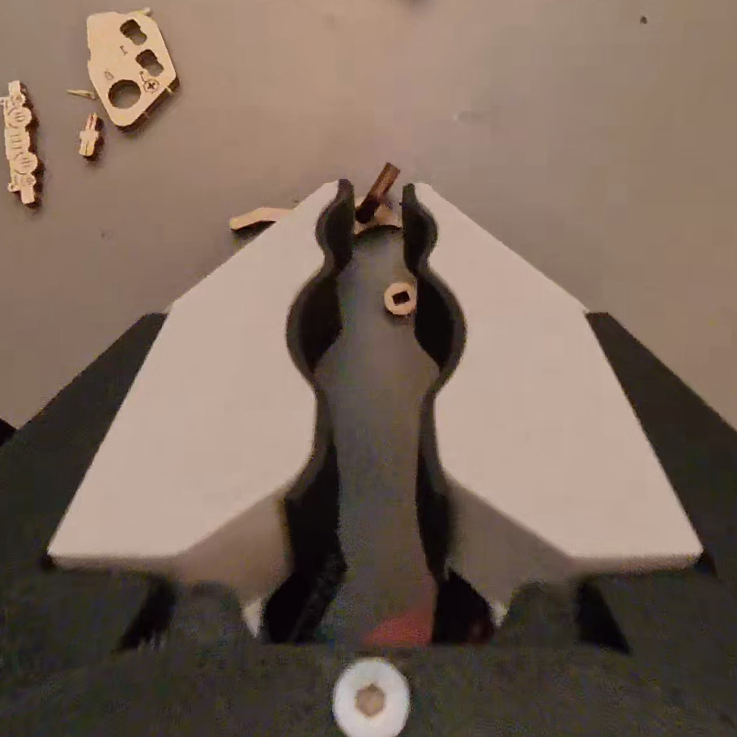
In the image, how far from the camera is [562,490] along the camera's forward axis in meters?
0.073

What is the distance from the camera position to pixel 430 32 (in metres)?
0.156

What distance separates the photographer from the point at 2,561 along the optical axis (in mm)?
68

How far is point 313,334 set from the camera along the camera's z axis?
10.2 cm

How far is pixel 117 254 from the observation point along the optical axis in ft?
0.507

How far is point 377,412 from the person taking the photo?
0.152 m

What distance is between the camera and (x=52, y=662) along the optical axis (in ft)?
0.201

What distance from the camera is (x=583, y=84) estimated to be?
155mm

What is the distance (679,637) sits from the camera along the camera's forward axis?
0.205ft
